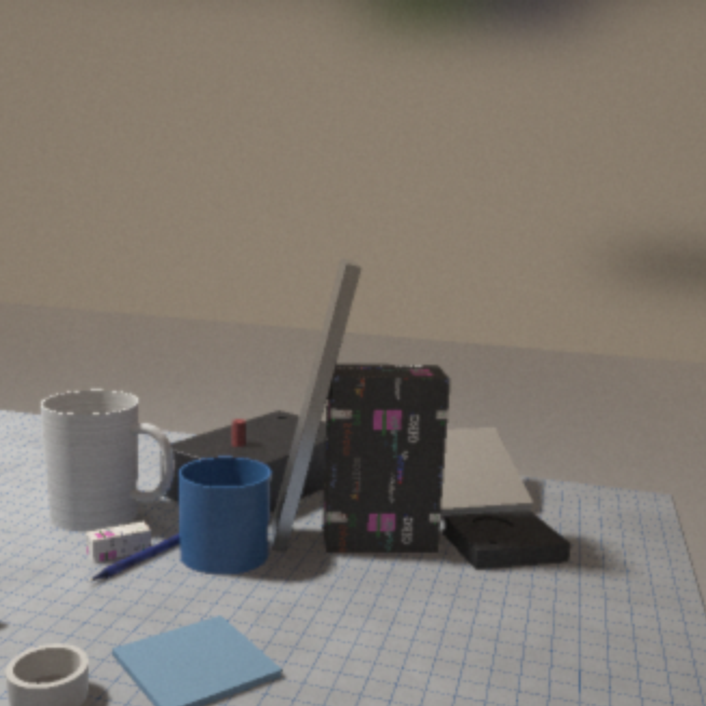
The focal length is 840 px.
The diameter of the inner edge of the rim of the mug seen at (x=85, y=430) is 8.3 centimetres.
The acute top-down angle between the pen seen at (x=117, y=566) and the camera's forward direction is 32 degrees.
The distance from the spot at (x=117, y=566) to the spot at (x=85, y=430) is 12.6 centimetres.
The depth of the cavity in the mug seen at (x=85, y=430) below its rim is 10.3 centimetres.
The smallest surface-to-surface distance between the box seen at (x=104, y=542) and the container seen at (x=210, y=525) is 2.5 centimetres.
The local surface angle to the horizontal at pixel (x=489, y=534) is 4 degrees.
